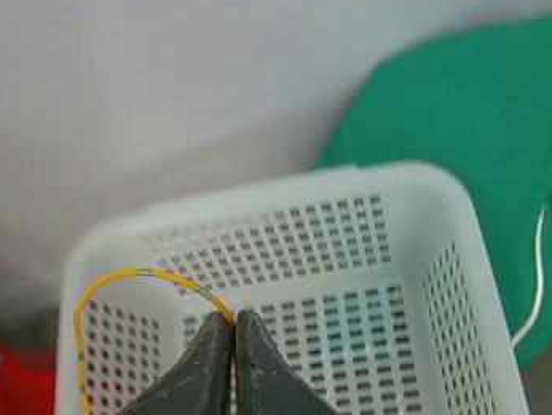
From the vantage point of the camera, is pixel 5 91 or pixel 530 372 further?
pixel 530 372

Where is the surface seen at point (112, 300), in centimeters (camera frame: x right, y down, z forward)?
(-11.5, 6.5, 43.1)

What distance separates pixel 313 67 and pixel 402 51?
0.241 ft

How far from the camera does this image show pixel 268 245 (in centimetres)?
43.9

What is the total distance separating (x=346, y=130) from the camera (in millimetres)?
490

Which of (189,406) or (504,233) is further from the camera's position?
(504,233)

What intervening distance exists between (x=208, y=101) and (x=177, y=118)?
0.026m

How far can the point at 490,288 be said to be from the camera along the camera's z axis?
350 millimetres

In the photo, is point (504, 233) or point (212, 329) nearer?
point (212, 329)

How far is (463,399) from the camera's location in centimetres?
38.3

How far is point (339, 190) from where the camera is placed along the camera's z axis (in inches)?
15.71

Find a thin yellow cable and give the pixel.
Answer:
[122, 275]

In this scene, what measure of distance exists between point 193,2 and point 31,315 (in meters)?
0.328

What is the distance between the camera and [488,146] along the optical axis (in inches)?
16.15

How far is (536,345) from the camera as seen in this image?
0.420 meters

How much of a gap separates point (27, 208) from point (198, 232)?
0.519 feet

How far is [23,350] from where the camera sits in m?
0.493

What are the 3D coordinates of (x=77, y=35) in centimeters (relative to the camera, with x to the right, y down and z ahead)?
(-12.1, -10.4, 37.9)

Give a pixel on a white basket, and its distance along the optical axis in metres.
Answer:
(442,332), 0.413 metres
